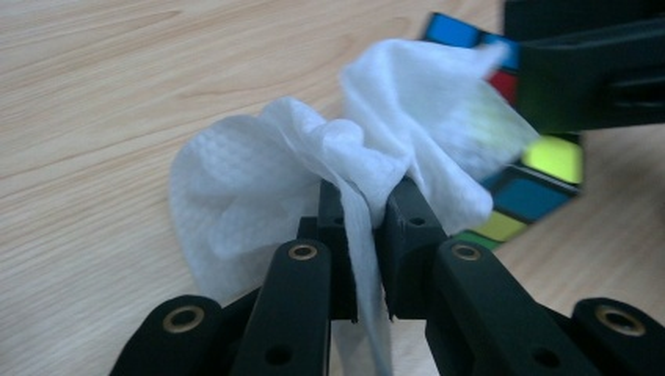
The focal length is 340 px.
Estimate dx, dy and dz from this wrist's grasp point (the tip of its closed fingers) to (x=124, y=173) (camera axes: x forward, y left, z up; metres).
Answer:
(0.021, 0.092, 0.014)

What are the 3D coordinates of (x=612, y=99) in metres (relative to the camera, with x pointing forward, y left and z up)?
(0.083, -0.069, 0.022)

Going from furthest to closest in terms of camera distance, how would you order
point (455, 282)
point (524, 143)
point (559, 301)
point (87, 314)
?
point (559, 301) → point (87, 314) → point (524, 143) → point (455, 282)

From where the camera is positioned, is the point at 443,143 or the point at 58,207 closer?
the point at 443,143

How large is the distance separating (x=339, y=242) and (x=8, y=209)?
126 millimetres

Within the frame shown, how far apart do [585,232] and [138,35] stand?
0.233 metres

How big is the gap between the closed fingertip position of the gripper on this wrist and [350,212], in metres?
0.036

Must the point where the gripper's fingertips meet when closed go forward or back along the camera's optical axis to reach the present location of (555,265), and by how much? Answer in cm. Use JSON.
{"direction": "forward", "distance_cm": 2.6}

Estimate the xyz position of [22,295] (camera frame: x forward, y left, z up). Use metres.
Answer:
(0.109, 0.100, -0.034)

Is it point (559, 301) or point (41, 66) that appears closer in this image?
point (559, 301)

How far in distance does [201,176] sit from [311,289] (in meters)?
0.056

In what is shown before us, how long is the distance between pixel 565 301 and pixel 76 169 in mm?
199

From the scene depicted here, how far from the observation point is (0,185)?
0.125m

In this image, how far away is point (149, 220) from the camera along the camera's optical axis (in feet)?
0.414

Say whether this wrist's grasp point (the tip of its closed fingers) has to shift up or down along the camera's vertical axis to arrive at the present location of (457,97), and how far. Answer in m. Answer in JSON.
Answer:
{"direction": "up", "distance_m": 0.030}

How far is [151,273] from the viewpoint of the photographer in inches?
4.62

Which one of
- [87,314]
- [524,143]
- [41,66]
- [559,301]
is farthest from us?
[41,66]

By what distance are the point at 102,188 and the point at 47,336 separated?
0.052 m

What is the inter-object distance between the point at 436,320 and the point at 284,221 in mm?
50

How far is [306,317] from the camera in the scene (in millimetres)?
53

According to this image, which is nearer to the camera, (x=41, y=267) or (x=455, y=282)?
(x=455, y=282)

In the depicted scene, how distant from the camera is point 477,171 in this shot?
0.286 ft

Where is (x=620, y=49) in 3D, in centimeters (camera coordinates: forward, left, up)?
(7.1, -6.0, 2.9)

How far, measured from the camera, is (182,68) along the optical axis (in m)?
0.165

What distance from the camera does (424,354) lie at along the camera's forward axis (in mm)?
116

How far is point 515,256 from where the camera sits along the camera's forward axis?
0.139 m

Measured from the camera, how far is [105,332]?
0.107 meters
